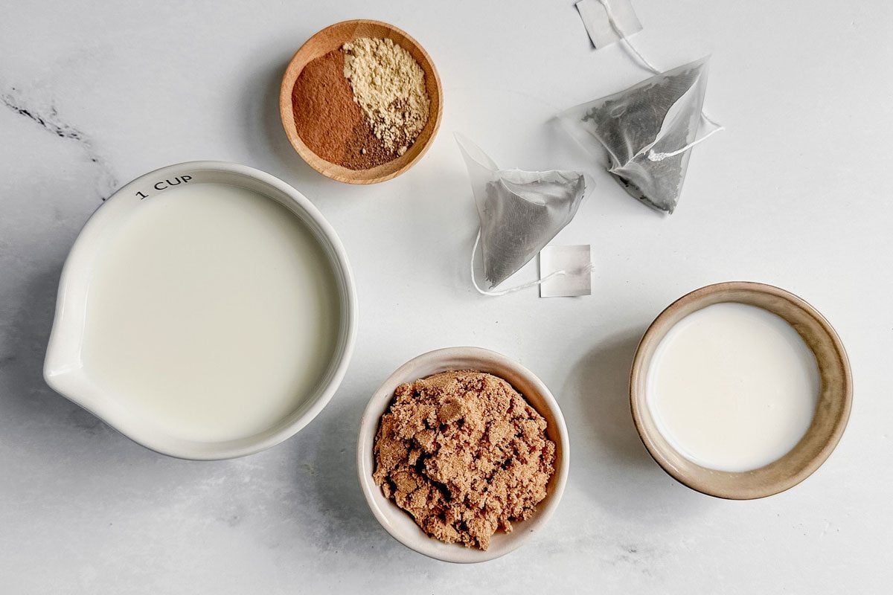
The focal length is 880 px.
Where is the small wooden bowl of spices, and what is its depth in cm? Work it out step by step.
Position in the image: (360, 102)
Opposite edges: (349, 182), (372, 21)
Size in the image = √((372 - 349)² + (182 - 21)²) = 163 px
Actual size ≈ 6.6 cm
Depth = focal length · actual size / size in the image = 880 · 6.6 / 163 = 35.6 cm
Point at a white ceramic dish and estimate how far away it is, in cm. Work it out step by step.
Position in the image: (76, 312)
Opposite edges: (46, 357), (349, 266)
Size in the image = √((349 - 46)² + (357 - 266)²) = 316 px
Actual size ≈ 11.3 cm
Depth = focal length · actual size / size in the image = 880 · 11.3 / 316 = 31.5 cm
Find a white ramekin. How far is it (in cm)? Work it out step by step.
Position in the image: (460, 363)
Opposite edges: (417, 550), (503, 356)
Size in the image = √((503 - 417)² + (550 - 356)²) = 212 px
Actual size ≈ 8.2 cm
Depth = focal length · actual size / size in the image = 880 · 8.2 / 212 = 34.0 cm
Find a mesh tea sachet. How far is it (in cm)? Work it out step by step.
Position in the image: (518, 213)
Opposite edges: (498, 294), (527, 171)
Size in the image = √((527 - 498)² + (294 - 171)²) = 126 px
Actual size ≈ 5.1 cm
Depth = focal length · actual size / size in the image = 880 · 5.1 / 126 = 35.6 cm
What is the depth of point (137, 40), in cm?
37.0
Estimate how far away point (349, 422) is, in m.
0.37
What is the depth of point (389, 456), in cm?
33.6
